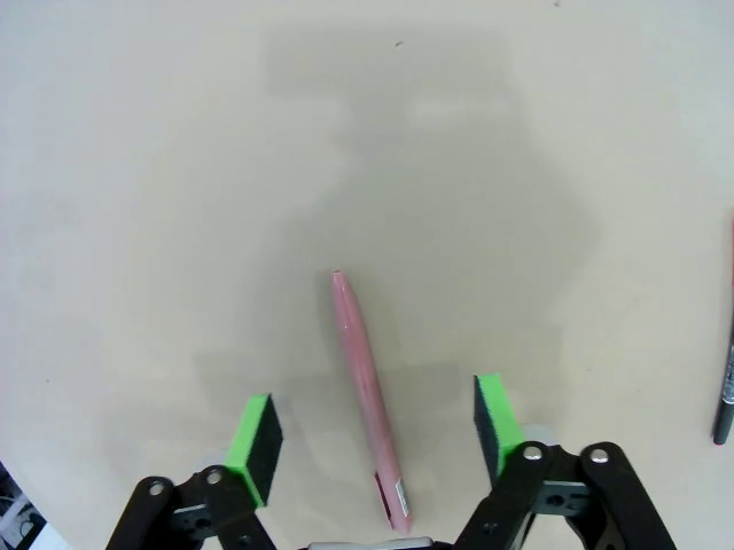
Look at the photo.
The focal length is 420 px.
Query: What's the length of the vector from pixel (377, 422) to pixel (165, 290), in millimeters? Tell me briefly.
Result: Roughly 101 mm.
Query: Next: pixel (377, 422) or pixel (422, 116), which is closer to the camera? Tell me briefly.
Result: Pixel (422, 116) is closer to the camera.
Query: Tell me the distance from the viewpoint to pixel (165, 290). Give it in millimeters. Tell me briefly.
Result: The camera is 153 mm from pixel (165, 290).
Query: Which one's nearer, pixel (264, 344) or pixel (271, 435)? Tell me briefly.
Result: Pixel (271, 435).
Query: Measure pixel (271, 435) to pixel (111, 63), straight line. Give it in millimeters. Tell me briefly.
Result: Around 151 mm.
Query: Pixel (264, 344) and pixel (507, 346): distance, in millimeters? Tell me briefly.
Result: Roughly 94 mm.
